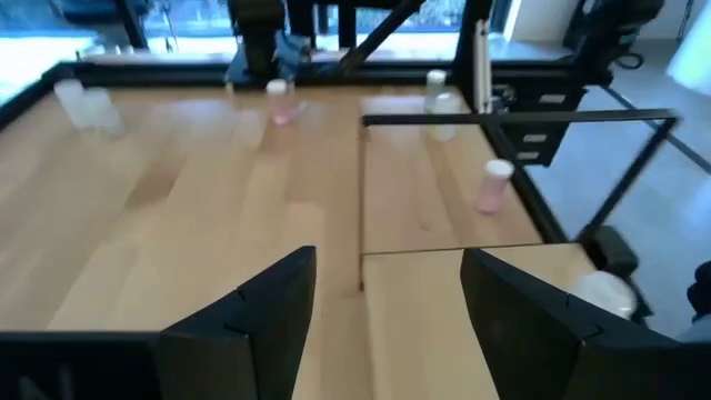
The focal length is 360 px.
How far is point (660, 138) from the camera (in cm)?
23.8
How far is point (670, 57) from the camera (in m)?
2.783
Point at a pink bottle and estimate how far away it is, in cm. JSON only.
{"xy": [500, 168], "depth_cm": 38.1}
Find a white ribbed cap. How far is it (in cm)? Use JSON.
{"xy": [278, 87], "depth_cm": 51.2}
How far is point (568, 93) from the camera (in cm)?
66.9
